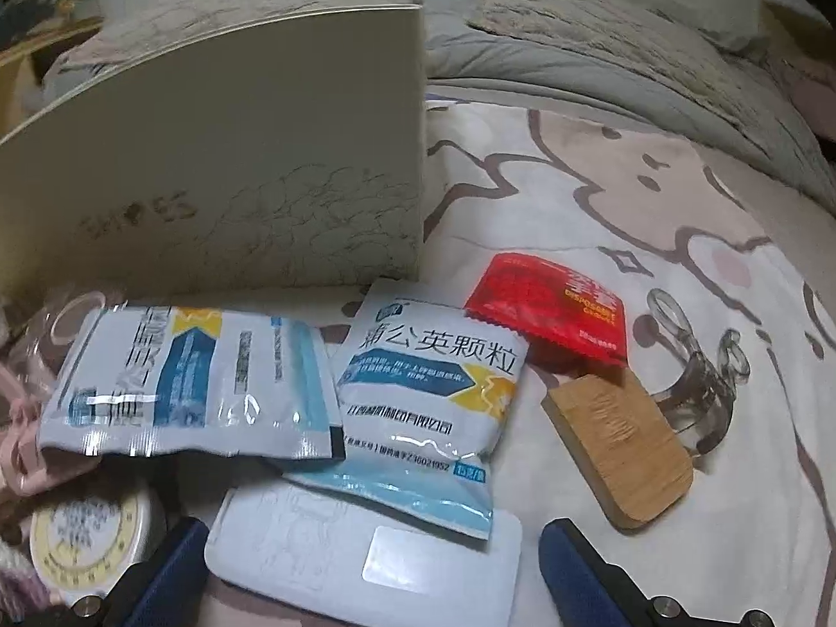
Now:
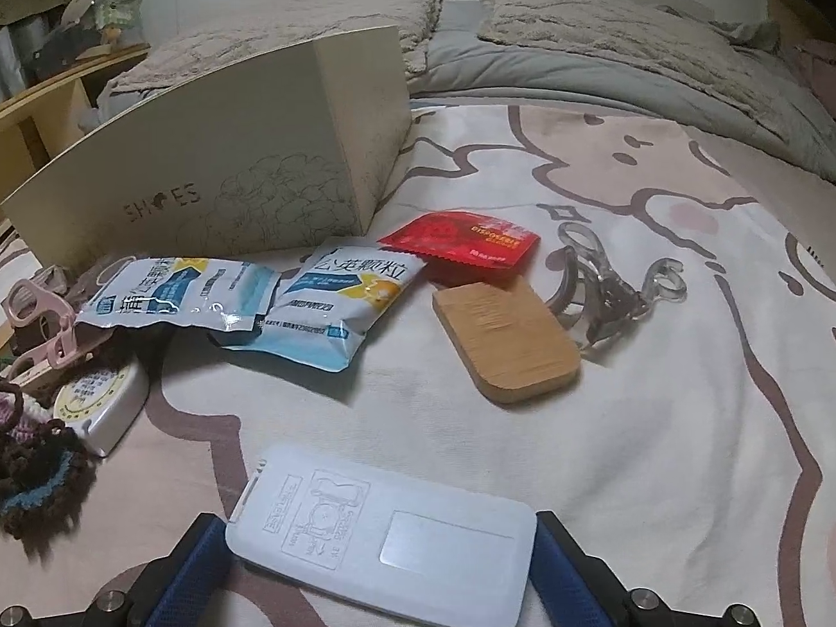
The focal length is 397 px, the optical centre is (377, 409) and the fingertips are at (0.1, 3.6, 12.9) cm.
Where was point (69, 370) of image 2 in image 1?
[39, 495]
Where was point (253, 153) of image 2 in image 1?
[289, 158]
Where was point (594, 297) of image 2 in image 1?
[698, 395]
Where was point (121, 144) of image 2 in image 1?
[76, 132]
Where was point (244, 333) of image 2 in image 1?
[320, 461]
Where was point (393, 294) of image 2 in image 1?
[512, 398]
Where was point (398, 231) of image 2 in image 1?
[480, 288]
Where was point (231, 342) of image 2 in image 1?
[299, 468]
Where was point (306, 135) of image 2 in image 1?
[372, 144]
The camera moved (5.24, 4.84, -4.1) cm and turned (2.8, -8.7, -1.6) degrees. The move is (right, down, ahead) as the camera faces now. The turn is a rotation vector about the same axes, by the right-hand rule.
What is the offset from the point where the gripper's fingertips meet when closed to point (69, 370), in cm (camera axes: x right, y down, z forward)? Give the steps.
Match in image 1: (39, 495)
Lens distortion: too large to triangulate
Estimated depth ≈ 15.7 cm
Right of the camera ≈ -15.8 cm
Down from the camera ≈ -2.0 cm
From the fingertips = (right, down, depth) − fingertips = (-15.8, -2.0, 15.7) − (0.1, 3.6, 12.9) = (-15.9, -5.6, 2.8) cm
Between the fingers? no
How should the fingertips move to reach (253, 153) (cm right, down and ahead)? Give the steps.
Match in image 1: (289, 158)
Lens distortion: too large to triangulate
Estimated depth ≈ 16.3 cm
Right of the camera ≈ -6.2 cm
Down from the camera ≈ -12.9 cm
From the fingertips = (right, down, depth) − fingertips = (-6.2, -12.9, 16.3) − (0.1, 3.6, 12.9) = (-6.3, -16.5, 3.4) cm
Between the fingers? no
